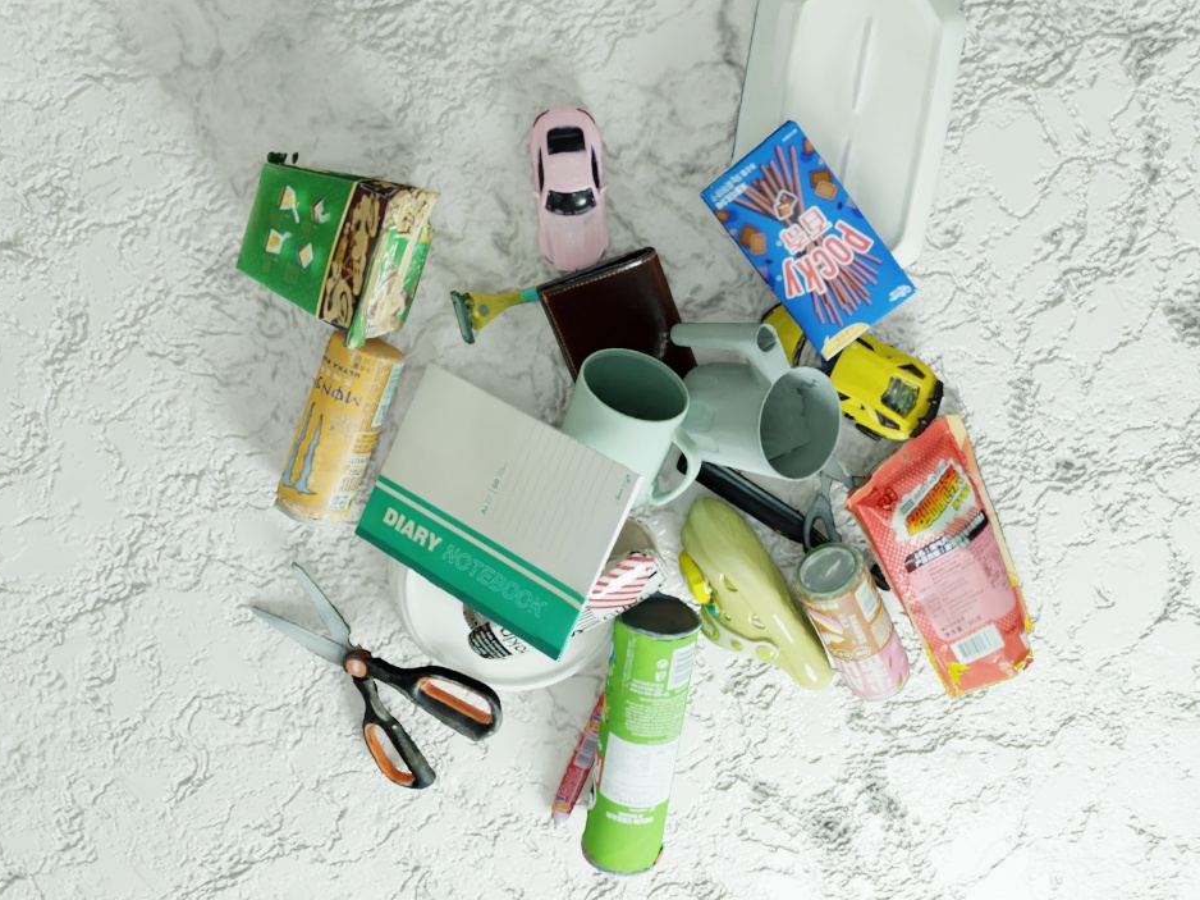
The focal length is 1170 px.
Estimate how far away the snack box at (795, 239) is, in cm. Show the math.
Opposite edges: (743, 156), (872, 326)
Real size: about 15.6 cm
Apparent size = sqrt((872 - 743)^2 + (326 - 156)^2) = 213 px
Distance from the camera = focal length * real size / apparent size = 1170 * 15.6 / 213 = 85.7 cm
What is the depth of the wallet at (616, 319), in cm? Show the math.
Opposite edges: (640, 248), (685, 376)
Real size: about 10.4 cm
Apparent size = sqrt((685 - 640)^2 + (376 - 248)^2) = 136 px
Distance from the camera = focal length * real size / apparent size = 1170 * 10.4 / 136 = 89.5 cm
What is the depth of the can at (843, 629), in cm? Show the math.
Opposite edges: (815, 547), (889, 696)
Real size: about 13.4 cm
Apparent size = sqrt((889 - 815)^2 + (696 - 547)^2) = 166 px
Distance from the camera = focal length * real size / apparent size = 1170 * 13.4 / 166 = 94.4 cm
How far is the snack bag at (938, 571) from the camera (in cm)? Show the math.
Opposite edges: (895, 450), (1017, 672)
Real size: about 20.5 cm
Apparent size = sqrt((1017 - 895)^2 + (672 - 450)^2) = 253 px
Distance from the camera = focal length * real size / apparent size = 1170 * 20.5 / 253 = 94.8 cm
